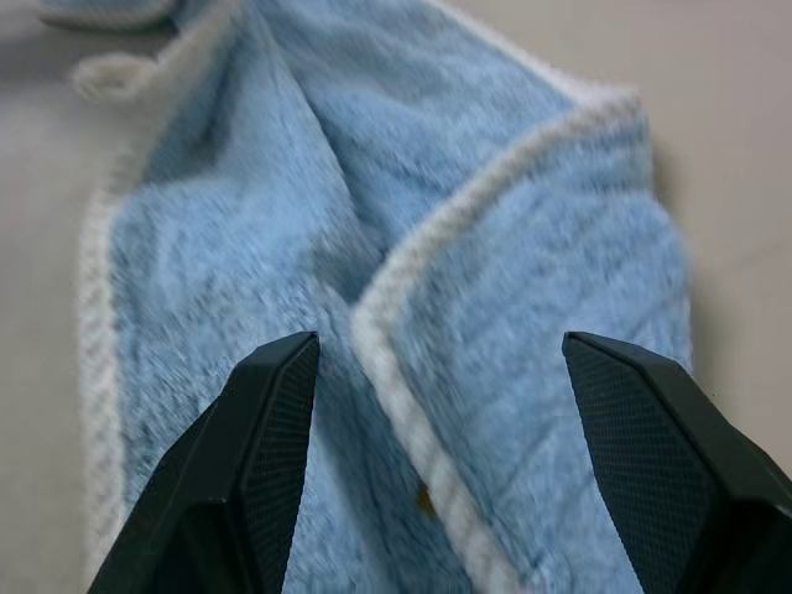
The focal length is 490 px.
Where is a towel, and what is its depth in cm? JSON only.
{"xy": [361, 172], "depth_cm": 15.1}
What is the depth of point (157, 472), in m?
0.06
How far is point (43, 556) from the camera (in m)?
0.10
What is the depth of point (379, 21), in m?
0.21
